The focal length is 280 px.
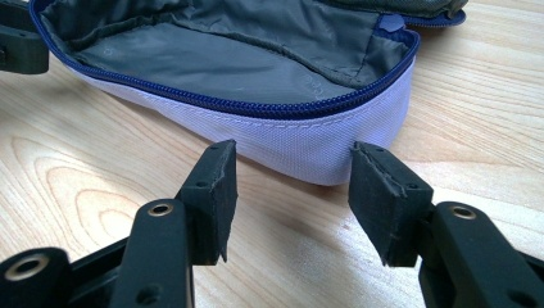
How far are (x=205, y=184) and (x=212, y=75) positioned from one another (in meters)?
0.131

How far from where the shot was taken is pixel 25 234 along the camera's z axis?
0.459 feet

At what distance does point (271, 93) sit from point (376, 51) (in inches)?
2.58

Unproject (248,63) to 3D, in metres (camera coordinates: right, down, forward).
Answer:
(-0.016, -0.061, 0.188)

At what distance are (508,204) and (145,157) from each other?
0.610 ft

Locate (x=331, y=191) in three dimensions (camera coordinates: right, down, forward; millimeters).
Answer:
(30, 19, 138)

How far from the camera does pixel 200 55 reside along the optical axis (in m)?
0.199

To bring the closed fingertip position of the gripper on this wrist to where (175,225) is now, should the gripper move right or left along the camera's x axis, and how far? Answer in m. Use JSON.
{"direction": "left", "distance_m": 0.030}

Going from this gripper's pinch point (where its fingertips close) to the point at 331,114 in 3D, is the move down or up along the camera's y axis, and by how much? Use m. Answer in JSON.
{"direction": "up", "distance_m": 0.019}

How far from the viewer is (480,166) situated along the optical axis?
0.455 feet

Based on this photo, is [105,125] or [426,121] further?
[105,125]

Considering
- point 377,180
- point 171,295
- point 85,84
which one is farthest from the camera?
point 85,84

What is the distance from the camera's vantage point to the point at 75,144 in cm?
17.2

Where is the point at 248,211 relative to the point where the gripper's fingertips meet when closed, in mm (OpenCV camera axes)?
(-20, 21, 24)

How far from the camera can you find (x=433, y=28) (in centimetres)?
20.5

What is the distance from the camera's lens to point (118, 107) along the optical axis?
0.613 feet

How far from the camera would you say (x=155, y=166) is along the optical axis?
0.514ft

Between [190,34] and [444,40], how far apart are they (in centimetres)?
18.8

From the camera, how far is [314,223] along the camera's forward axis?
0.426 ft

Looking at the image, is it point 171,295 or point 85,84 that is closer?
point 171,295

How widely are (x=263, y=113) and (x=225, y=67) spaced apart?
0.112m

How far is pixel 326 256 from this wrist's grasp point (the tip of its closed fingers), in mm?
42

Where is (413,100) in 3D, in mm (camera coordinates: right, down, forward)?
(85, -32, 167)

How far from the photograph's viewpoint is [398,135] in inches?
6.04

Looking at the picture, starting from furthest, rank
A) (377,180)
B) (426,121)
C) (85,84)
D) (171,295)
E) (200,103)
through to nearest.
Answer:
(85,84) > (426,121) > (200,103) > (377,180) > (171,295)

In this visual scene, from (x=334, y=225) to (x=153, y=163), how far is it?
10.4cm

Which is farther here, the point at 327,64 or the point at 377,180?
the point at 327,64
